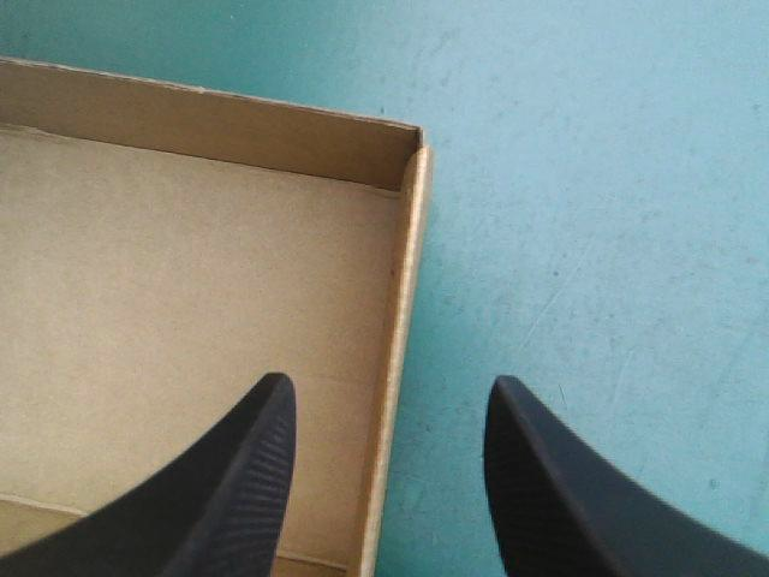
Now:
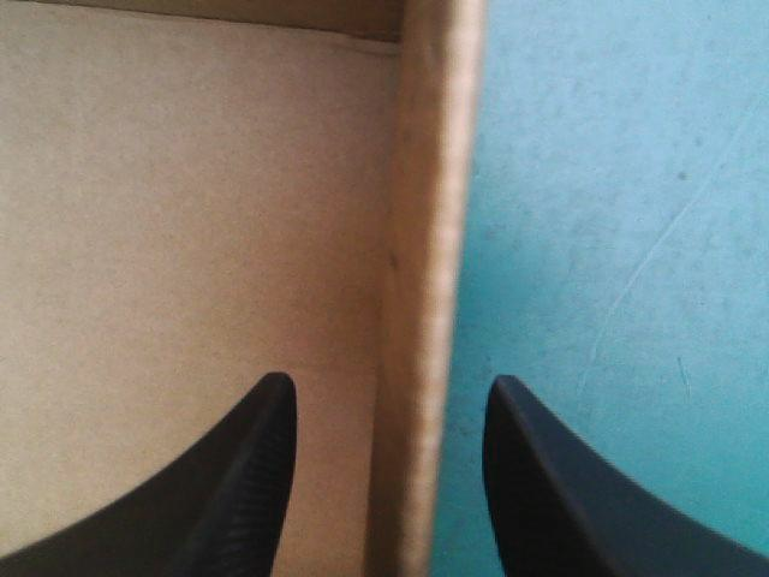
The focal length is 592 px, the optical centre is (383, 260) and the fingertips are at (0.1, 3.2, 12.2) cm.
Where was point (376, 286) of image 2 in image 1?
[380, 327]
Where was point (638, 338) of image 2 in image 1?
[534, 370]
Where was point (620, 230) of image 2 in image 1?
[522, 302]
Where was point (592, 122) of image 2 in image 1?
[505, 240]
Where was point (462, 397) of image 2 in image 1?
[426, 404]
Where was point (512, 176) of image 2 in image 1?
[460, 268]
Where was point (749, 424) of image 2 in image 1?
[605, 430]
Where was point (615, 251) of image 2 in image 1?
[519, 315]
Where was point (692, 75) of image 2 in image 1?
[559, 218]
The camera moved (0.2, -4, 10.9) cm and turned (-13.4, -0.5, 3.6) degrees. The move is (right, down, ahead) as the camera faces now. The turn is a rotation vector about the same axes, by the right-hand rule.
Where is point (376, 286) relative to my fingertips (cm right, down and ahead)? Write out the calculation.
In image 1: (380, 327)
Lens distortion: small
With the camera's turn undone = (380, 327) rotated by (13.4, 0.5, -3.6) degrees = (385, 188)
Disparity in y = 188 - 286 = -98 px
Pixels from centre = 188 - 260 = -72 px
Depth = (focal length * move down - pixels from centre * move ahead) / disparity = (592 * (-4) - (-72) * 10.9) / (-98) = (-2368 - (-784.8)) / (-98) = -1583.2 / (-98) = 16.2 cm
Right of the camera = (x - centre x) * depth / focal length = (376 - 383) * 16.2 / 592 = -0.2 cm
Down from the camera = (y - centre y) * depth / focal length = (286 - 260) * 16.2 / 592 = 0.7 cm
Offset = (right, down, depth) - fingertips = (-0.2, 0.7, 16.2) - (0.1, 3.2, 12.2) = (-0.3, -2.5, 4.0) cm
Would the fingertips close on that exact spot? no
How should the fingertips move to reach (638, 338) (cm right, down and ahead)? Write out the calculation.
In image 1: (534, 370)
Lens distortion: small
With the camera's turn undone = (534, 370) rotated by (13.4, 0.5, -3.6) degrees = (540, 221)
Disparity in y = 221 - 338 = -117 px
Pixels from centre = 221 - 260 = -39 px
Depth = (focal length * move down - pixels from centre * move ahead) / disparity = (592 * (-4) - (-39) * 10.9) / (-117) = (-2368 - (-425.1)) / (-117) = -1942.9 / (-117) = 16.6 cm
Right of the camera = (x - centre x) * depth / focal length = (638 - 383) * 16.6 / 592 = 7.2 cm
Down from the camera = (y - centre y) * depth / focal length = (338 - 260) * 16.6 / 592 = 2.2 cm
Offset = (right, down, depth) - fingertips = (7.2, 2.2, 16.6) - (0.1, 3.2, 12.2) = (7.1, -1.0, 4.4) cm
Would the fingertips close on that exact spot? no
